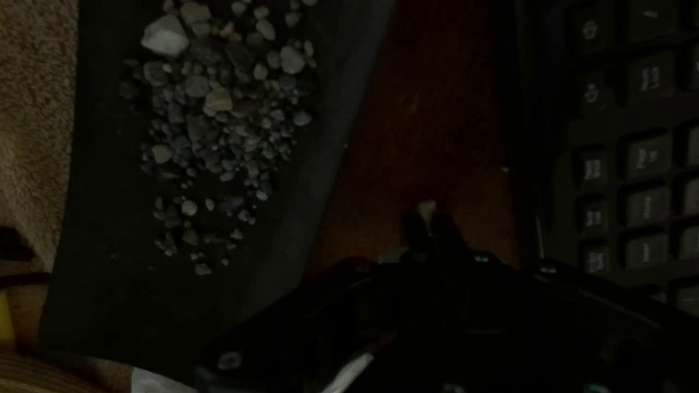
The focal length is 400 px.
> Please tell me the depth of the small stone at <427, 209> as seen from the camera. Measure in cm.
17.4
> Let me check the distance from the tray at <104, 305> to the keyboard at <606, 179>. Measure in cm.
20.7
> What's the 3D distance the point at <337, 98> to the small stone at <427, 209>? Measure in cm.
6.4
